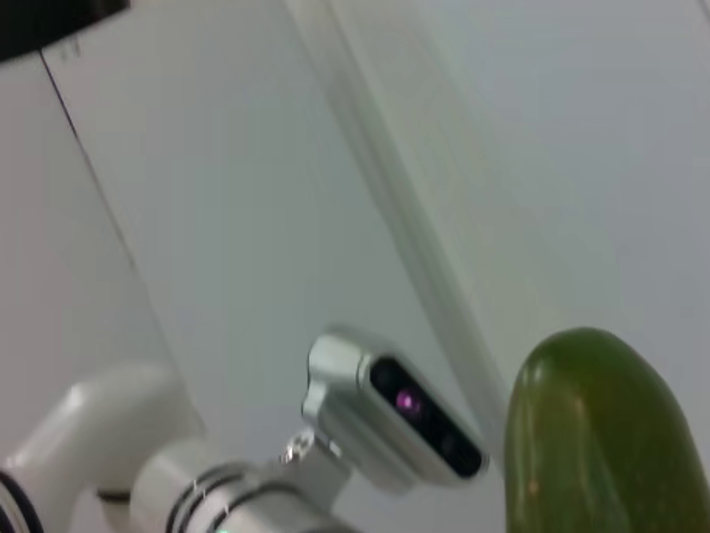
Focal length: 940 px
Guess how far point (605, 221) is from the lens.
73.3 cm
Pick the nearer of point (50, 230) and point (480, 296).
Point (480, 296)
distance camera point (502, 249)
96.1 cm
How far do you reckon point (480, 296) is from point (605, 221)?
36.0 cm
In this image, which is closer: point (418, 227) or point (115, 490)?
Point (115, 490)
